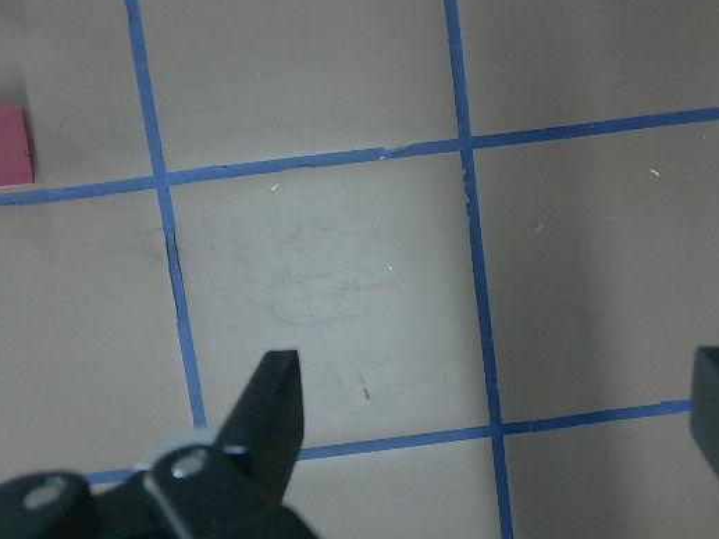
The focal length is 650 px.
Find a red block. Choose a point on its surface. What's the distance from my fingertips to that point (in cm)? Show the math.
Where the fingertips would meet: at (496, 361), depth ≈ 15.9 cm
Red block: at (13, 170), depth ≈ 48.3 cm
Ahead = object depth − fingertip depth = 48.3 − 15.9 = 32.4 cm
Right of the fingertips ≈ -33.6 cm
Down from the fingertips ≈ -6.3 cm
Total distance = √(ahead² + right² + down²) = √(32.4² + (-33.6)² + (-6.3)²) = 47.1 cm
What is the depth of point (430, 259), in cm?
52.1
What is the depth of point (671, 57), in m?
0.508
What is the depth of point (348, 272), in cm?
52.0
